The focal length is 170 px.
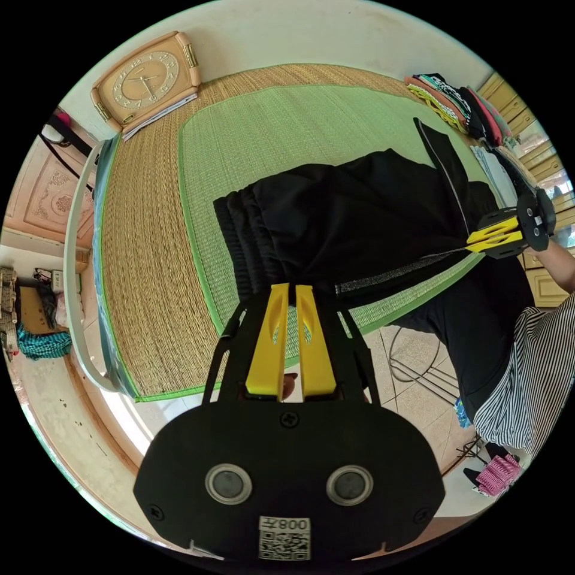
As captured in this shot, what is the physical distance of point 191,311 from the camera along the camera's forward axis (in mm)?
313

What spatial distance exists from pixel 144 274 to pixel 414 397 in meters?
1.732

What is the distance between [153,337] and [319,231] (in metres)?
0.424

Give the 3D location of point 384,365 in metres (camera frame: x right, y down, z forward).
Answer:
(0.640, 0.483, 0.980)

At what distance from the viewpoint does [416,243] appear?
11.91 inches

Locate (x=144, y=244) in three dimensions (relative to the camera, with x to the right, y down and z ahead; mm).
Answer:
(-361, -123, 314)

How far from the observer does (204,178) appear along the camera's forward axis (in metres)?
0.320

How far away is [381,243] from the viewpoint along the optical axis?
0.973 ft

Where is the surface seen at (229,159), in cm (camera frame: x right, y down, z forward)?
(-15.0, -33.2, 32.3)

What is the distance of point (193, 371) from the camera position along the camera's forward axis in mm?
304

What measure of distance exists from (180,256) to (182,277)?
0.049 metres

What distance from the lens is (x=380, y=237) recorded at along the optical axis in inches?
11.71

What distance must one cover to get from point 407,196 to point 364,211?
0.147 m

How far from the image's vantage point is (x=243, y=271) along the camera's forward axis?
295mm

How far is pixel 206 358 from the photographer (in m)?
0.307

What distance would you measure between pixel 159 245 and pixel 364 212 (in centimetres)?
45.7

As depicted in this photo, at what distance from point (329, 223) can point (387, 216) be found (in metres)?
0.138

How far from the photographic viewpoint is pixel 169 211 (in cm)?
31.8
